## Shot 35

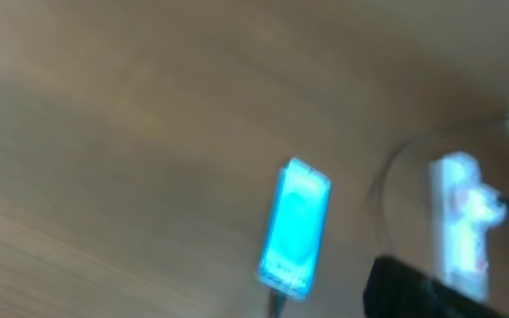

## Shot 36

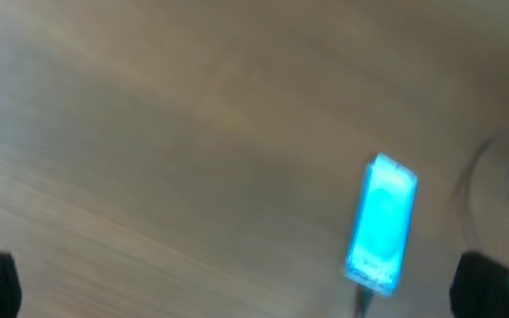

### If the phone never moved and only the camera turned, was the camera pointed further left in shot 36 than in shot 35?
Yes

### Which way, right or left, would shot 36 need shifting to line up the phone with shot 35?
Left

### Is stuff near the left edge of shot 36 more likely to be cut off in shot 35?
Yes

